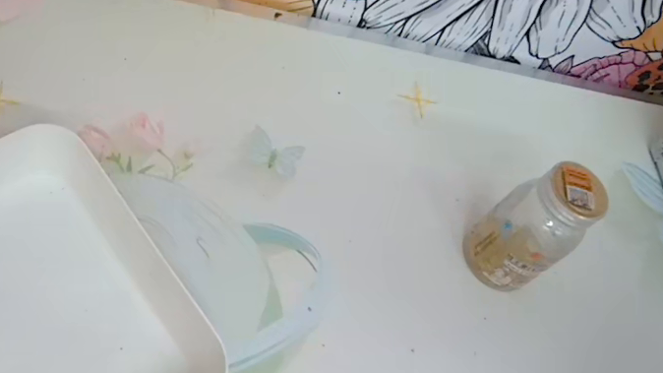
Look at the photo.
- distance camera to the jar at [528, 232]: 43 cm.
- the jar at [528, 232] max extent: 10 cm.
